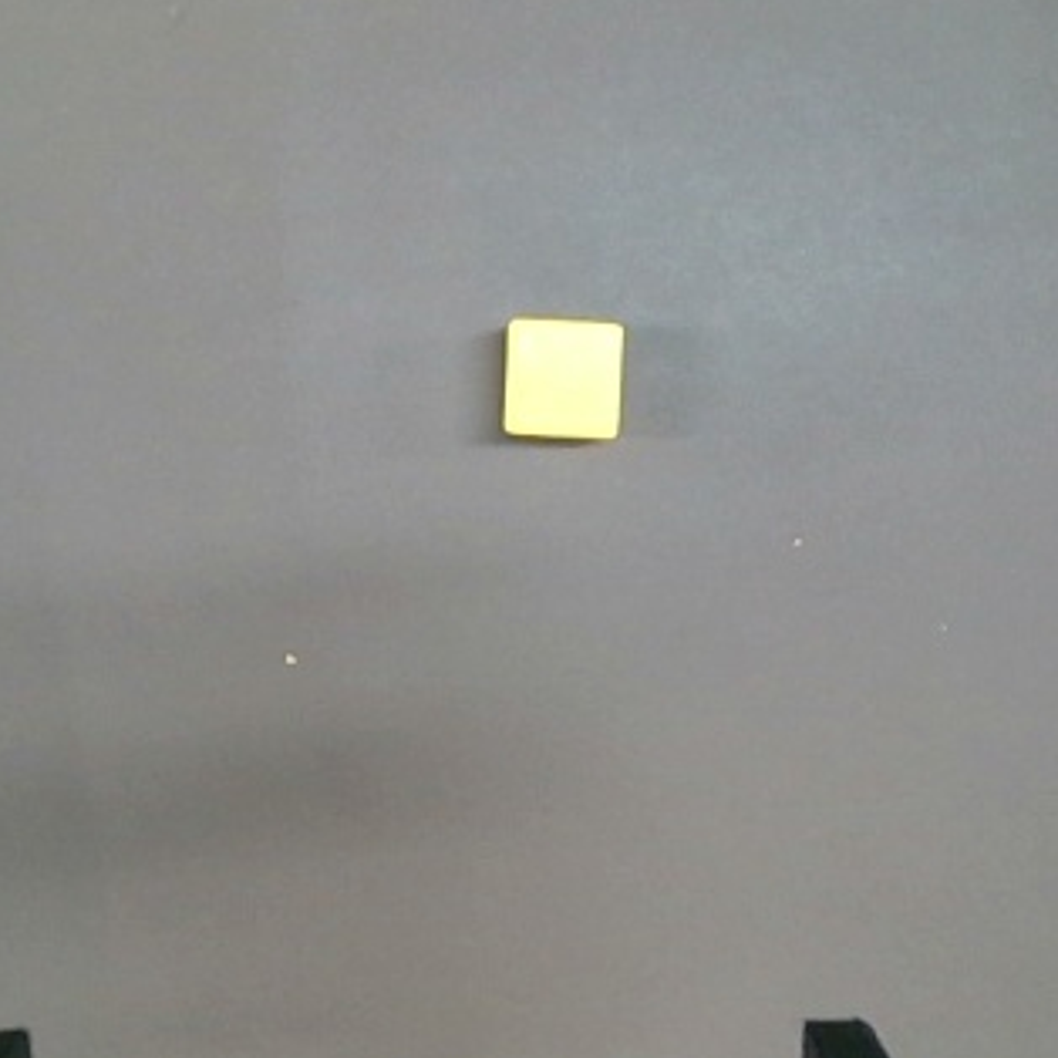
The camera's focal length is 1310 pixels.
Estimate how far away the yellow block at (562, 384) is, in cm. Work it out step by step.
Actual size ~ 4.9 cm
Endpoints: (561, 436), (565, 321)
Apparent size = sqrt((565 - 561)**2 + (436 - 321)**2) = 115 px
Depth = focal length * actual size / apparent size = 1310 * 4.9 / 115 = 55.8 cm
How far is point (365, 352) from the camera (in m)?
0.60
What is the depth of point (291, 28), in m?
0.58
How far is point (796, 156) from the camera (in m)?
0.59
